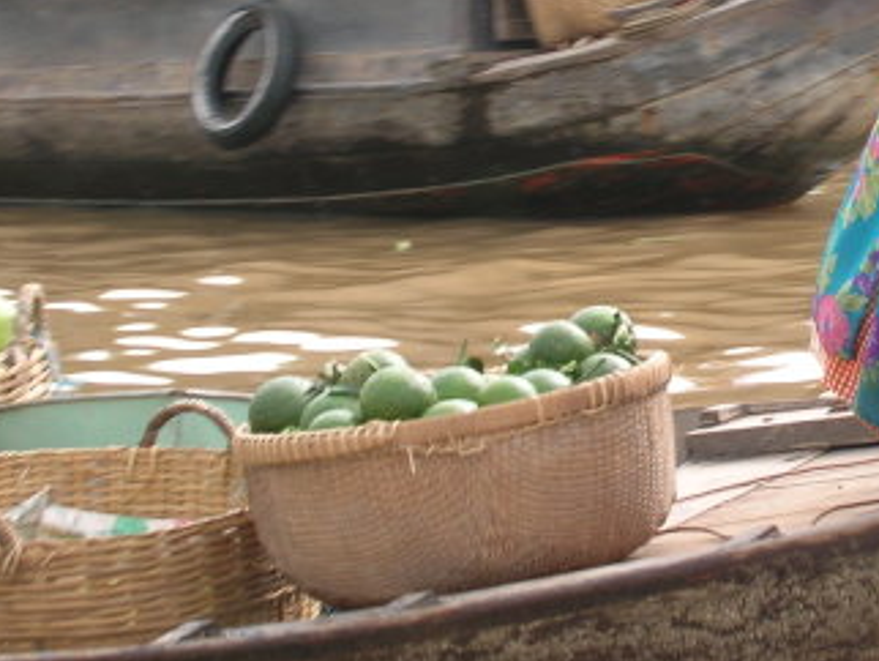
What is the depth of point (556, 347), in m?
2.58
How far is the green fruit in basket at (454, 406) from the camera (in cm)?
239.2
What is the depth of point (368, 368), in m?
2.56
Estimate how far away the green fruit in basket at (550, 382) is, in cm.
248.4
